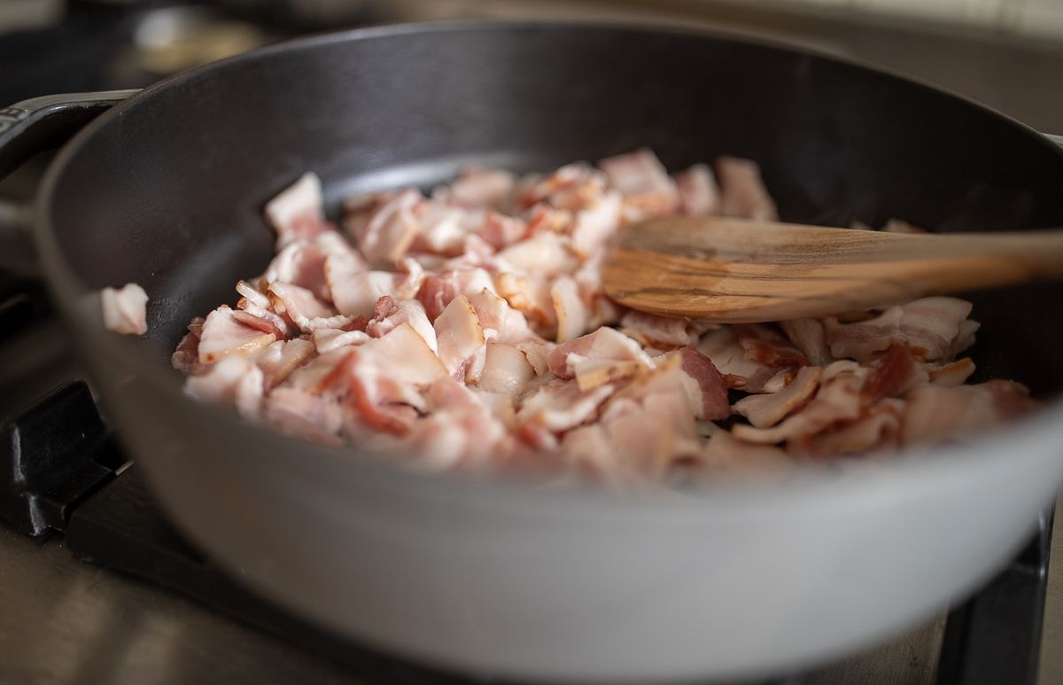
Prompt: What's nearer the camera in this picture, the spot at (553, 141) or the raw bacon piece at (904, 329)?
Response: raw bacon piece at (904, 329)

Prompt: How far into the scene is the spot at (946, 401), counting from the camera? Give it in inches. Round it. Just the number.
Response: 10

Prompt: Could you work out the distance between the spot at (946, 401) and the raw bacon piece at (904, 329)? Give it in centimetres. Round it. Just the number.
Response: 4

